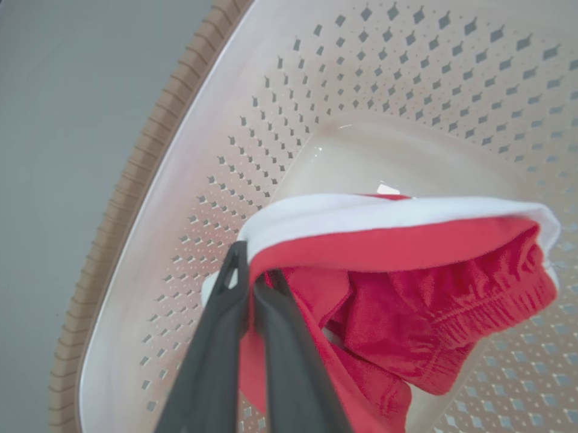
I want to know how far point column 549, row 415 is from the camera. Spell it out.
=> One hundred forty-six millimetres
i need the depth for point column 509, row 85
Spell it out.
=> One hundred sixty-eight millimetres
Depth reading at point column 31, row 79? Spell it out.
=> Three hundred seventy-four millimetres
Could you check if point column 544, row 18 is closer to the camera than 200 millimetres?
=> Yes
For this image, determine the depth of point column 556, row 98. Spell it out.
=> One hundred fifty-nine millimetres
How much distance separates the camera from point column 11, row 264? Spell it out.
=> Three hundred forty-nine millimetres
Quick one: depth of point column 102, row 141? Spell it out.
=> Three hundred fifty millimetres
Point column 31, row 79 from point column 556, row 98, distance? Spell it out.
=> Five hundred sixty millimetres
